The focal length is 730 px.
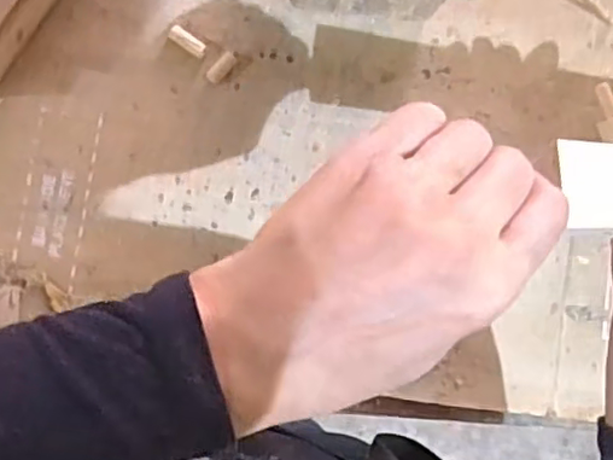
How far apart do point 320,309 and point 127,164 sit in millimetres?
319

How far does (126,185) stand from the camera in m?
0.507

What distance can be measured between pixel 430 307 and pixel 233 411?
2.72 inches

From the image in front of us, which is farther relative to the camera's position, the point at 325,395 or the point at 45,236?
the point at 45,236

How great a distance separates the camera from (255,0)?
1.719ft

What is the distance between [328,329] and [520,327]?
0.358 metres

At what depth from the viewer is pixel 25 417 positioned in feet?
0.722

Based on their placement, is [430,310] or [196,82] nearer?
[430,310]

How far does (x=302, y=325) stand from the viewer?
225 mm

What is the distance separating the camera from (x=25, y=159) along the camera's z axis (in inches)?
19.63

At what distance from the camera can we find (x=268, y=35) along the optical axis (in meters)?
0.524

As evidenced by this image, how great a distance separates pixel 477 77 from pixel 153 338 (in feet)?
1.291

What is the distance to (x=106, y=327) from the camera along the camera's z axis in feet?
0.762

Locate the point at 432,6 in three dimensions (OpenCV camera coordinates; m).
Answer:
(0.091, -0.161, 0.517)

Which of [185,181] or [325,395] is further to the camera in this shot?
[185,181]

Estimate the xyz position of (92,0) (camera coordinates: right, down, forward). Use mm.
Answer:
(-150, -162, 510)

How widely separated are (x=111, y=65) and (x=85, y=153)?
6.5 cm

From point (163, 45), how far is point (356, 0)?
0.141 metres

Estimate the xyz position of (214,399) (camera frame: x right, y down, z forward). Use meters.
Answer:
(-0.028, 0.051, 0.227)

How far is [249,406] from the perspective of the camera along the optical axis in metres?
0.231

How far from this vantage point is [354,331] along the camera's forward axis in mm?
224
